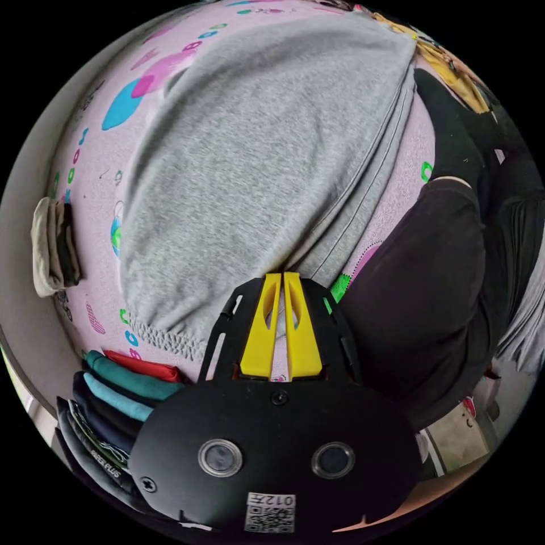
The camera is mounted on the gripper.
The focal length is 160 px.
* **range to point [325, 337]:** 7.5 cm.
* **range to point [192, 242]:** 17.3 cm.
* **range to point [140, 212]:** 15.6 cm.
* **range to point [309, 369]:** 6.2 cm.
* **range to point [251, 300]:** 9.7 cm.
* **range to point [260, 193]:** 15.9 cm.
